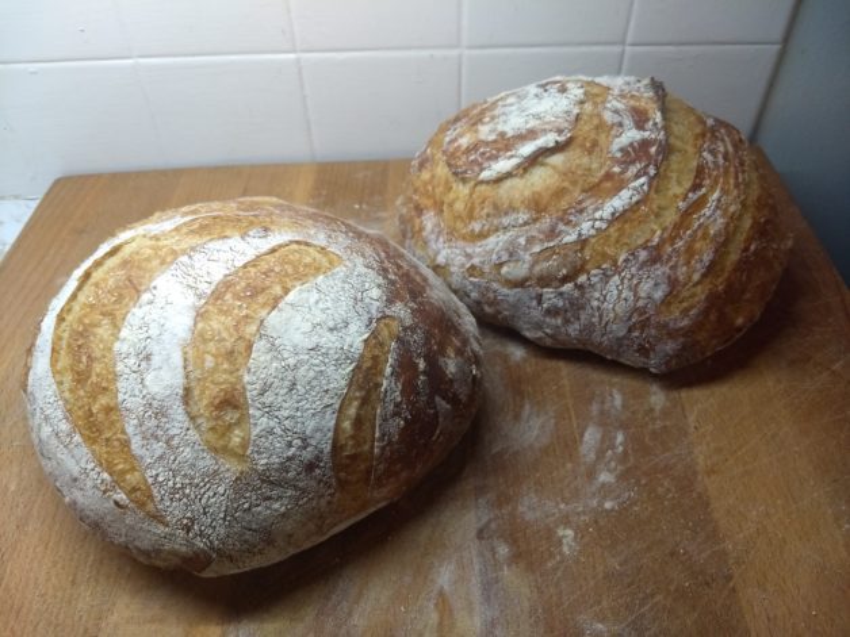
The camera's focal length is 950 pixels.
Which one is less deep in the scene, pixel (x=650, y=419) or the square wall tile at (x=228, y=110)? Pixel (x=650, y=419).
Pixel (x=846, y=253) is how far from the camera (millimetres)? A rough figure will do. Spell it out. Six hundred twenty-four millimetres.
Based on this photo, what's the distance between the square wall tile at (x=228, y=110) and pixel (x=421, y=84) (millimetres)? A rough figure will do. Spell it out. One hundred thirty-two millimetres.
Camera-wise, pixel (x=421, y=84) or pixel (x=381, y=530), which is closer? Pixel (x=381, y=530).
